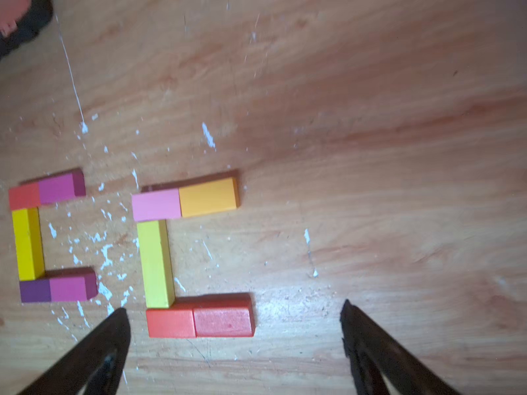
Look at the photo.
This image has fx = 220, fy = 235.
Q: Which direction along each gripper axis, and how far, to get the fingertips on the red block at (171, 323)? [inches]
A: 2.8 inches to the left / 5.4 inches down / 3.7 inches forward
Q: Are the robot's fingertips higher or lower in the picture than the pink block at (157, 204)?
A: lower
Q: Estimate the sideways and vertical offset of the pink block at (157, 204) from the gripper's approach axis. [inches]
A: 3.5 inches to the left / 1.2 inches down
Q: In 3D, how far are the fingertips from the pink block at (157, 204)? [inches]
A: 6.9 inches
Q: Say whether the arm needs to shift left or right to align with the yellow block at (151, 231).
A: left
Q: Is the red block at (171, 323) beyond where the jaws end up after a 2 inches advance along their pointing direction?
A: yes
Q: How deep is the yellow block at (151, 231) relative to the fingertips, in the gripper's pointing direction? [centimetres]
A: 14.2 centimetres
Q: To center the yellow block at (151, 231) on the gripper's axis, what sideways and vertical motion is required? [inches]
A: 3.8 inches to the left / 2.3 inches down
